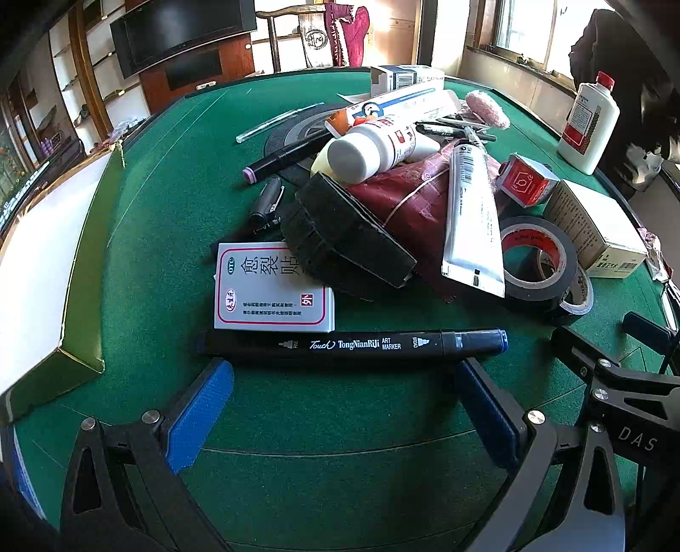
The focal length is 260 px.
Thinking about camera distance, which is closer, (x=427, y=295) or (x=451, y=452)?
(x=451, y=452)

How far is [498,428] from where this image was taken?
0.220 ft

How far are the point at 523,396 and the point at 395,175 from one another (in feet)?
0.480

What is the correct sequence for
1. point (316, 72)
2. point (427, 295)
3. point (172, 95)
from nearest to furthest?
point (427, 295), point (316, 72), point (172, 95)

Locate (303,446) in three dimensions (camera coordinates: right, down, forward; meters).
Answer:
(-0.016, 0.068, 0.096)

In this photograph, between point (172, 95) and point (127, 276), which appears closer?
point (127, 276)

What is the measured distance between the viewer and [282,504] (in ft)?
0.266

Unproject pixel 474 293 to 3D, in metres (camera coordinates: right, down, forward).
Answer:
(0.075, 0.003, 0.134)

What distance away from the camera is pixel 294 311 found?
0.334 ft

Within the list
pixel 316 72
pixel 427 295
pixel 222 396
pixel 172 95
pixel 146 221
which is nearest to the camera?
pixel 222 396

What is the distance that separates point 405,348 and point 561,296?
91 millimetres

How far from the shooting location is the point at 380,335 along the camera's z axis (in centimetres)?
11.2

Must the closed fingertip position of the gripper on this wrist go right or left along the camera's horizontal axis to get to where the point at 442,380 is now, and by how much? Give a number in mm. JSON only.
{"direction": "right", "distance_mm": 48}

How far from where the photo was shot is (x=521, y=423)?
60 mm

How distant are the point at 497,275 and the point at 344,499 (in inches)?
4.66

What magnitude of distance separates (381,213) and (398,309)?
52 millimetres

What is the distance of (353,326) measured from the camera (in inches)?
4.96

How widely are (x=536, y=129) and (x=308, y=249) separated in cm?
51.5

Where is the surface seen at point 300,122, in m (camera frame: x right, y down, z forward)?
(-0.047, -0.193, 0.256)

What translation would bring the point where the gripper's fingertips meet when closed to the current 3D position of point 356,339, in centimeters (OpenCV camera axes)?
(0.7, -1.3, -2.0)

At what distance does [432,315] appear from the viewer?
0.128 meters

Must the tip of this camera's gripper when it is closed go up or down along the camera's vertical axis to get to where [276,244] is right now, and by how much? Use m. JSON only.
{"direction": "up", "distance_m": 0.053}

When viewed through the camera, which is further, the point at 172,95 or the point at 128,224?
the point at 172,95

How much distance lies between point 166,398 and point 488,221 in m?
0.189

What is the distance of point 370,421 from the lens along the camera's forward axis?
102 mm

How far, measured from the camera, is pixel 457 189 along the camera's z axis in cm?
12.6

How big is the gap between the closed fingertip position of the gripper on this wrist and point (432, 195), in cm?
10.2
